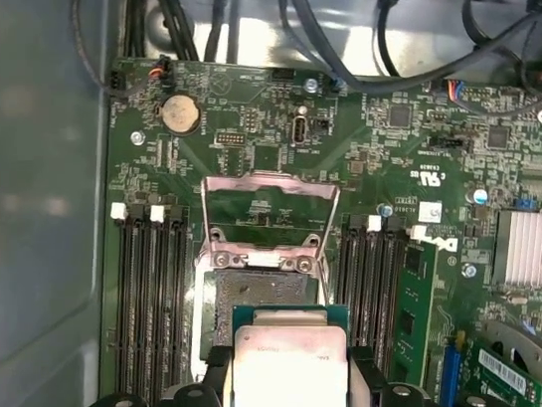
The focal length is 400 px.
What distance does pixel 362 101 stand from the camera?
0.732 feet

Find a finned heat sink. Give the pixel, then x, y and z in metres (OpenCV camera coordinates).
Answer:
(540,248), at (0.152, 0.025, 0.220)

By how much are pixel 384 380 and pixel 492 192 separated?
15.5cm

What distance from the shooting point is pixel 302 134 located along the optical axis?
212mm

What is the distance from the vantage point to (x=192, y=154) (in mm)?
221

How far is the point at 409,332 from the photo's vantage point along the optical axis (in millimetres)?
209

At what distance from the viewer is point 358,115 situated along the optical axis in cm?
22.3

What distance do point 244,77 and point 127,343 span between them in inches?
6.51

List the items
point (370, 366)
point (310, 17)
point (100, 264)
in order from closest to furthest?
point (370, 366), point (310, 17), point (100, 264)

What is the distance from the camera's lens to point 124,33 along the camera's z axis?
0.754 ft

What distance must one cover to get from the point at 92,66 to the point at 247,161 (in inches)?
3.64

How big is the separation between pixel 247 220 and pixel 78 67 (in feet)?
0.37

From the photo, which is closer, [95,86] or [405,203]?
[95,86]

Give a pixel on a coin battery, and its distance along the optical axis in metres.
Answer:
(179,113), 0.214 metres

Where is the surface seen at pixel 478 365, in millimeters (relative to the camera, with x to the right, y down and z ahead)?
(108, 84, 203)

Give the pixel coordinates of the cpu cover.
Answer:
[270,177]

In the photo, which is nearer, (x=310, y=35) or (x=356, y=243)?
(x=310, y=35)

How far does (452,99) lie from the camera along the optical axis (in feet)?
0.68

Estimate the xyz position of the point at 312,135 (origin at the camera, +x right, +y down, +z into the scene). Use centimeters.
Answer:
(2.3, -3.8, 22.3)

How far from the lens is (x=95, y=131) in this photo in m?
0.21
